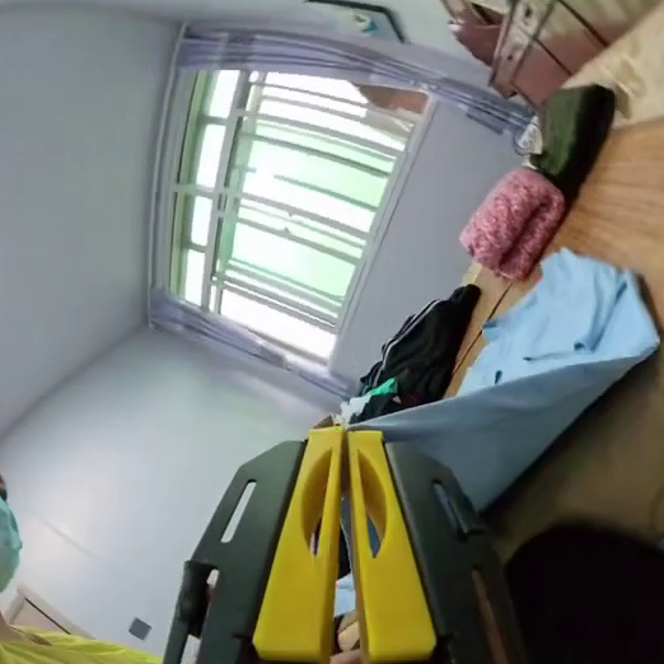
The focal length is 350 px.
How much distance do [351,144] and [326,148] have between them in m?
0.207

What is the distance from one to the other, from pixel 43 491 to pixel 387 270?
131.90 inches

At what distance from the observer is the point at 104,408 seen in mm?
2865

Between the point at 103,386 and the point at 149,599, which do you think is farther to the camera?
the point at 103,386

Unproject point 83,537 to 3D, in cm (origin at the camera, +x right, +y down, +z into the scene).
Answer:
(-193.5, 137.0, 196.0)

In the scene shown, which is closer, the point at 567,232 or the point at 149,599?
the point at 567,232

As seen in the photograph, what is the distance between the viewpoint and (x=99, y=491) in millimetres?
2277

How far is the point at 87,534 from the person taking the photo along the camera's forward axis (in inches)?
78.18

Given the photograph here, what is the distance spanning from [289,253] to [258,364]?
1189 millimetres

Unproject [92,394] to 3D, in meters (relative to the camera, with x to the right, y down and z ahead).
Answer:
(-2.313, 0.449, 2.948)

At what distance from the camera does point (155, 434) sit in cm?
279.6

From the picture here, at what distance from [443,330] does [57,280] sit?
2.933 metres

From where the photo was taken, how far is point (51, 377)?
2.781m

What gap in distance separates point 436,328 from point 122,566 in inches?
101.55

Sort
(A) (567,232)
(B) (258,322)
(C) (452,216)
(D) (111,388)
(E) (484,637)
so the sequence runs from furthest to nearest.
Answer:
(B) (258,322)
(D) (111,388)
(C) (452,216)
(A) (567,232)
(E) (484,637)

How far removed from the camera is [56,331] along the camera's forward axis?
2663 mm

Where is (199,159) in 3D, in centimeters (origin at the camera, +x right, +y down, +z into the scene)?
(-121.5, -167.0, 311.7)

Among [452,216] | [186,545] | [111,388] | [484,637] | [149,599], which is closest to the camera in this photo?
[484,637]

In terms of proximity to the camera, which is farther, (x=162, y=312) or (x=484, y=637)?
(x=162, y=312)

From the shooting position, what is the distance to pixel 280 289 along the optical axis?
3.487 metres

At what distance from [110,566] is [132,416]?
4.456 ft

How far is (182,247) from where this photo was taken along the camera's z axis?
359.0 cm

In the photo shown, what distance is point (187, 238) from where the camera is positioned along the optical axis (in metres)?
3.540
